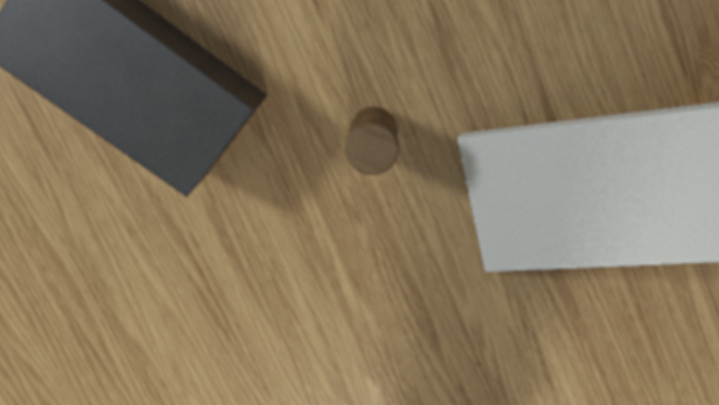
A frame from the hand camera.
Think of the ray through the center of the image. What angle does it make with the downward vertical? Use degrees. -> 16°
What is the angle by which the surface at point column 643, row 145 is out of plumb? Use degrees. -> 65°
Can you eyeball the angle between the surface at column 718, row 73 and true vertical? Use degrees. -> 0°
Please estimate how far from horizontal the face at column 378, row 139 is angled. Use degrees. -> 1°
